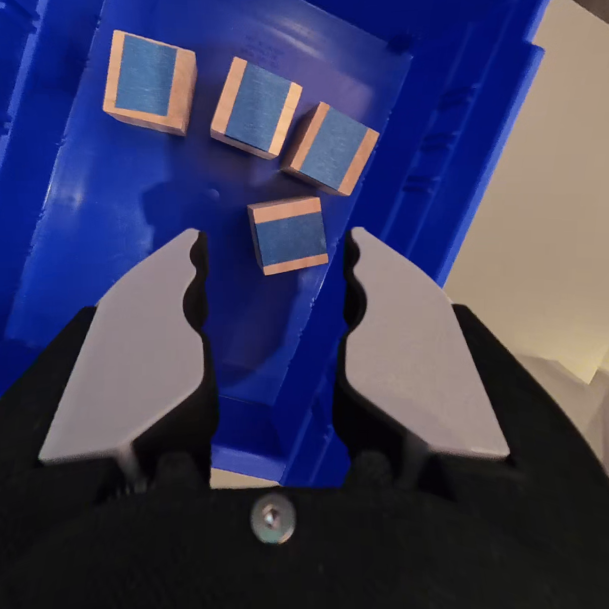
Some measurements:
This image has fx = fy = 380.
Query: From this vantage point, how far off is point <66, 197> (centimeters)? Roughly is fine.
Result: 21 centimeters
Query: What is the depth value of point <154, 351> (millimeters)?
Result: 81 millimeters
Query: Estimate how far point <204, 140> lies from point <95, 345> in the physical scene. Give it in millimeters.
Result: 179 millimeters
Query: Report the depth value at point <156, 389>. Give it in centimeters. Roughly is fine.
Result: 7 centimeters
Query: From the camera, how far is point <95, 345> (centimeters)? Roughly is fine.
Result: 8 centimeters
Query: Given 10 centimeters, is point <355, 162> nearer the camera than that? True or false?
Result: false
